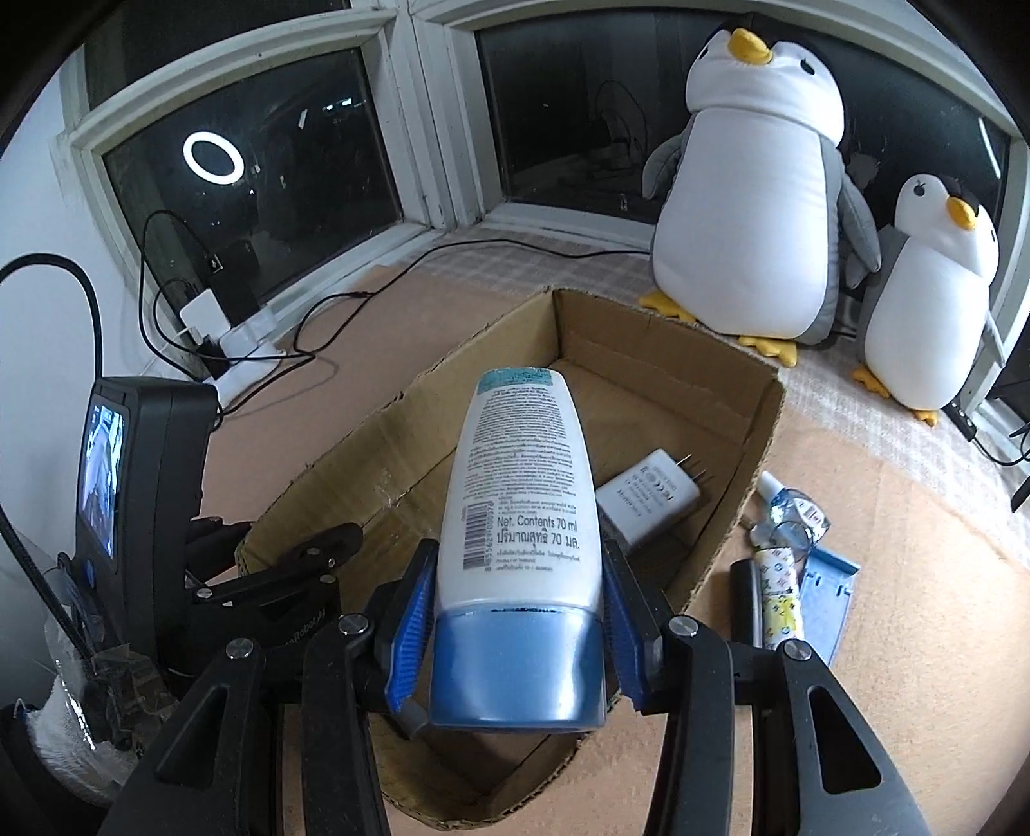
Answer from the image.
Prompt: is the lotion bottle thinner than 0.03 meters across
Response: no

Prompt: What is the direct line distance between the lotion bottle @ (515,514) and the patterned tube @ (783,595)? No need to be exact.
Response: 0.16 meters

